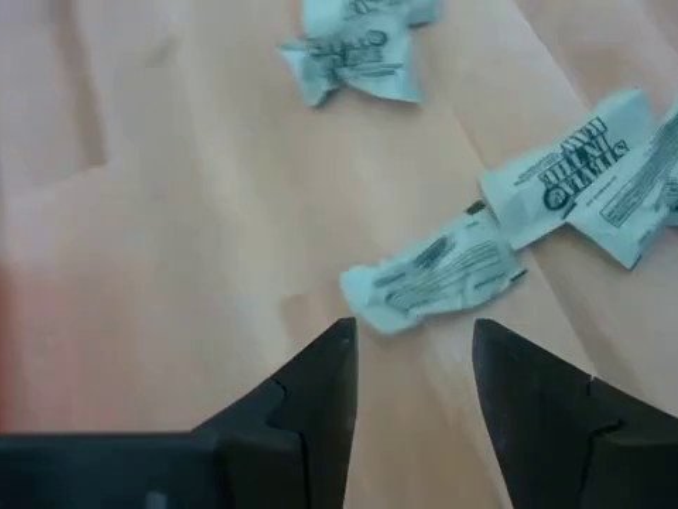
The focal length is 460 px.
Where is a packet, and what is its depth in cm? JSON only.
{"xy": [458, 269], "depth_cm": 14.8}
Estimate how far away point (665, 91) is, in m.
0.171
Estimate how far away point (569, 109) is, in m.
0.171
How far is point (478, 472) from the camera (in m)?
0.135
